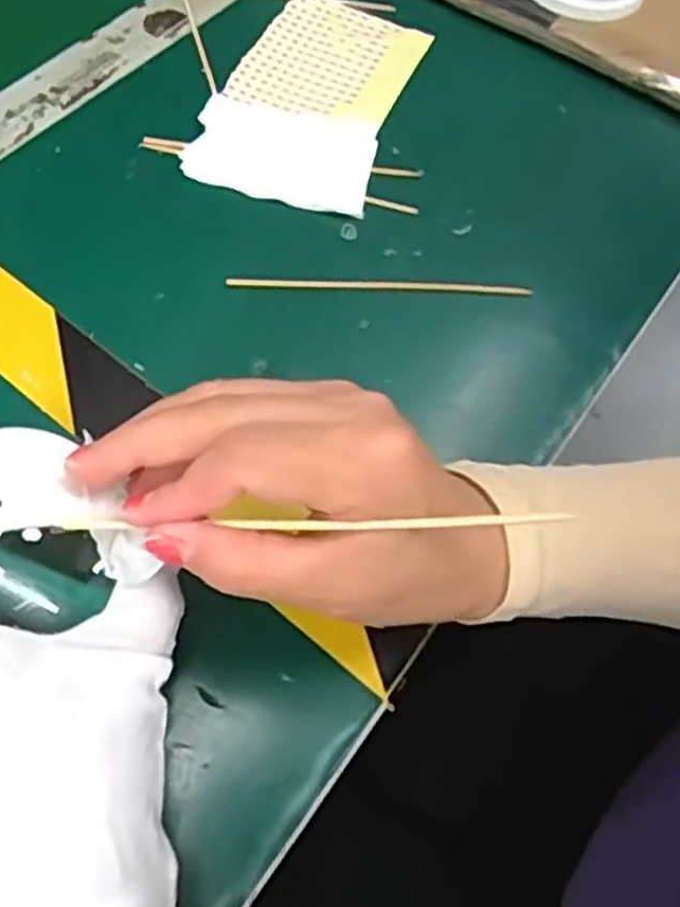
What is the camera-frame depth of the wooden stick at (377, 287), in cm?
39.1
